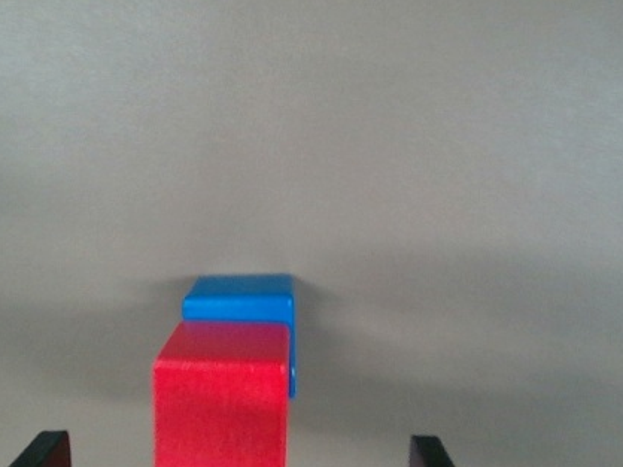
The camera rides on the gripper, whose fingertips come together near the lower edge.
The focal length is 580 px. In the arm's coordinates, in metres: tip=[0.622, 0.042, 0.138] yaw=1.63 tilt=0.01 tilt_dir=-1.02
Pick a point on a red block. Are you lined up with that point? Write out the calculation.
Red block: at (222, 375)
Going straight down, the gripper lands at: (254, 393)
Error right in the picture: about -0.011 m
Error up in the picture: about 0.007 m
Picture right, in the arm's axes = (cos(yaw), sin(yaw)) = (cos(1.63), sin(1.63)) = (-0.059, 0.998)
Picture up, in the arm's axes = (-sin(yaw), cos(yaw)) = (-0.998, -0.059)
Move = error right * picture right + error up * picture up = -0.011 * (-0.059, 0.998) + 0.007 * (-0.998, -0.059) = (-0.006, -0.011) m
New position = tip + move = (0.622, 0.042) + (-0.006, -0.011) = (0.616, 0.031) m
Distance to move = sqrt((-0.006)^2 + (-0.011)^2) = 0.013 m
Lined up (within 0.02 m)? 0.013 < 0.02, so yes
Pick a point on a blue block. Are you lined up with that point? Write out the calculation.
Blue block: at (218, 297)
Going straight down, the gripper lands at: (254, 393)
Error right in the picture: about -0.019 m
Error up in the picture: about 0.022 m
Picture right, in the arm's axes = (cos(yaw), sin(yaw)) = (cos(1.63), sin(1.63)) = (-0.059, 0.998)
Picture up, in the arm's axes = (-sin(yaw), cos(yaw)) = (-0.998, -0.059)
Move = error right * picture right + error up * picture up = -0.019 * (-0.059, 0.998) + 0.022 * (-0.998, -0.059) = (-0.021, -0.020) m
New position = tip + move = (0.622, 0.042) + (-0.021, -0.020) = (0.601, 0.022) m
Distance to move = sqrt((-0.021)^2 + (-0.020)^2) = 0.029 m
Lined up (within 0.02 m)? 0.029 >= 0.02, so no
